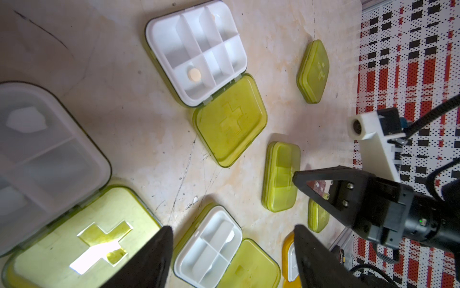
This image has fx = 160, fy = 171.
(1) Left or right: where is the pale tablet at pixel (194, 73) relative to the jaws? Tell me briefly.
Solution: Left for the pale tablet at pixel (194, 73).
(2) How far is the pale tablet at pixel (194, 73) displaced vertically from the end effector's aim, in the end effector frame? Tell me briefly.
Solution: Estimate: 0.074m up.
(3) Depth of the pale tablet at pixel (194, 73) from the viewer? Answer in a sentence.
Solution: It's about 0.143m away.
